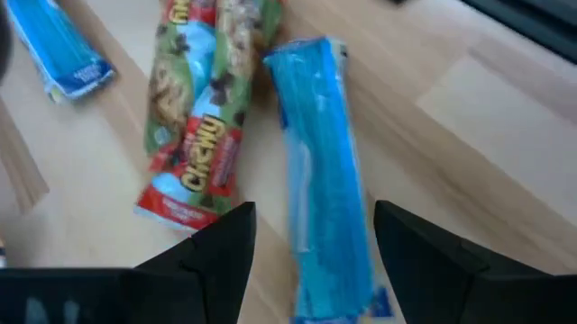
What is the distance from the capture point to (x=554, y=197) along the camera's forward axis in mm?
110

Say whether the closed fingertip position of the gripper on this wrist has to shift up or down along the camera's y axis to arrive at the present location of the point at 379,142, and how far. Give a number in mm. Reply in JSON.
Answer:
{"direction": "up", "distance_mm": 29}

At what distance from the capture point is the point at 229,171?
134mm

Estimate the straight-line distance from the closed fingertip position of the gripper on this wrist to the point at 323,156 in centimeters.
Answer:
2.3

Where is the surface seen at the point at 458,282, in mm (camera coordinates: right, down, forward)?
(36, 25, 62)

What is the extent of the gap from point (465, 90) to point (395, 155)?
42mm

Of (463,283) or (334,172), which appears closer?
(463,283)

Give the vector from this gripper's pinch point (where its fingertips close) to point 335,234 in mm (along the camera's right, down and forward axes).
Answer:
(6, 6, -5)

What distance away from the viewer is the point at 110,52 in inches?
7.70

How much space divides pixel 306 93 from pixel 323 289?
0.077 meters

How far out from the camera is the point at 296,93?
12.5cm

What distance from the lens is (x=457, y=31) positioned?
13.7cm

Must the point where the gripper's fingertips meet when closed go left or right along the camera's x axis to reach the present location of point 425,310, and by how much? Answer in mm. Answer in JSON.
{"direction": "right", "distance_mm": 24}

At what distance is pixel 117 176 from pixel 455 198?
6.86 inches

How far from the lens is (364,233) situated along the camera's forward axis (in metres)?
0.102

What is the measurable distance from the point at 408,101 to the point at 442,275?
89 mm

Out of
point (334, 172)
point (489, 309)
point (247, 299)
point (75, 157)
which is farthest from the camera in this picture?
point (75, 157)

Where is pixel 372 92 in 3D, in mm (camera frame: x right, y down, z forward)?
(39, -35, 140)

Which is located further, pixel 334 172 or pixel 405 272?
pixel 334 172

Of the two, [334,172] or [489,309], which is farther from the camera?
[334,172]

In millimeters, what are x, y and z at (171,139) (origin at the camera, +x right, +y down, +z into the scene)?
(-54, -11, 133)

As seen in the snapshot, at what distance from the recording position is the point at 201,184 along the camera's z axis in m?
0.126

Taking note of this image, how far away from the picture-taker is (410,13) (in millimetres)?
145

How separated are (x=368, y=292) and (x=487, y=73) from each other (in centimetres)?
10.8

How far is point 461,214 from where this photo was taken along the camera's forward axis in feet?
0.382

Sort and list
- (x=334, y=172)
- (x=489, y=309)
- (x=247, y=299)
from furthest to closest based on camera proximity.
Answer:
1. (x=247, y=299)
2. (x=334, y=172)
3. (x=489, y=309)

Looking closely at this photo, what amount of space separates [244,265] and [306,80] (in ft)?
0.257
